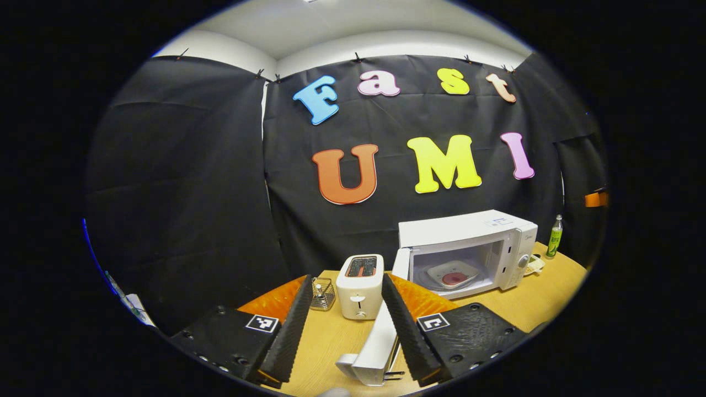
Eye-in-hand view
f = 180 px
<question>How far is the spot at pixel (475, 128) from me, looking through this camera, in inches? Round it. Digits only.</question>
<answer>26</answer>
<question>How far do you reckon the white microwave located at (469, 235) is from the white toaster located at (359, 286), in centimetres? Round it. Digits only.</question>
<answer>30</answer>
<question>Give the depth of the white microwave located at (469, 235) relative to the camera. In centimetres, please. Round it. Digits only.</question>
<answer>35</answer>
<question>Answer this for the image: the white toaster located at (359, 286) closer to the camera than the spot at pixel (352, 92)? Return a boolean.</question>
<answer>True</answer>
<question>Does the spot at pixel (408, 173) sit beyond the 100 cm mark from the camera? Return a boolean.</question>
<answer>False</answer>
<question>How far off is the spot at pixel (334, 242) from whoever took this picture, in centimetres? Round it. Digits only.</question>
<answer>77</answer>
